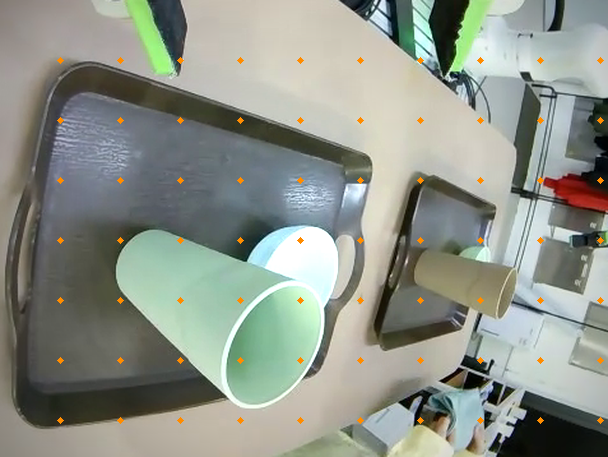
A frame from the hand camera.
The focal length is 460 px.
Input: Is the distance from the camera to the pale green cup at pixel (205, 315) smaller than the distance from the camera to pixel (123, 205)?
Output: Yes
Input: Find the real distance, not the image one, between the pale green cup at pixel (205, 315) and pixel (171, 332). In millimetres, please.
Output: 43
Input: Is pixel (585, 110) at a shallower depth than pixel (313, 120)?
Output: No
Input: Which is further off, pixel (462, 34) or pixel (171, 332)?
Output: pixel (171, 332)
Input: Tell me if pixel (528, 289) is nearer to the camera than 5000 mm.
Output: Yes
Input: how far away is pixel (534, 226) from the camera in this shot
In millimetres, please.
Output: 3836
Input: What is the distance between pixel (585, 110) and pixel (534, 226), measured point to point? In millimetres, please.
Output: 1199
